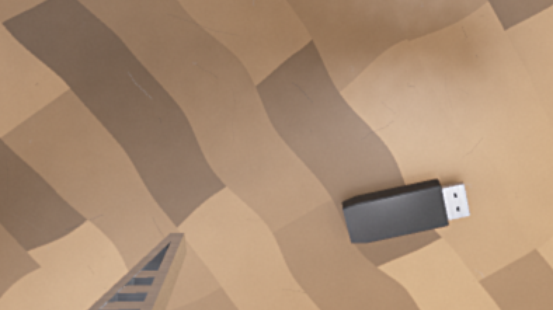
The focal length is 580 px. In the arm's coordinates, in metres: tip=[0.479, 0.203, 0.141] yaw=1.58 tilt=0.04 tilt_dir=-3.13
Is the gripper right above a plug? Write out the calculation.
Plug: at (403, 211)
Spot straight below the gripper: (355, 123)
Offset right in the image ≈ 0.019 m
Offset up in the image ≈ -0.034 m
Image right, in the arm's axes = (cos(yaw), sin(yaw)) = (cos(1.58), sin(1.58)) = (-0.009, 1.000)
Image up, in the arm's axes = (-sin(yaw), cos(yaw)) = (-1.000, -0.009)
Move = offset right · image right + offset up · image up = 0.019 · (-0.009, 1.000) + (-0.034) · (-1.000, -0.009) = (0.034, 0.019) m
New position = tip + move = (0.479, 0.203) + (0.034, 0.019) = (0.513, 0.222) m
Length of the move = √(0.034² + 0.019²) = 0.039 m
Lined up (within 0.02 m)? 0.039 ≥ 0.02, so no
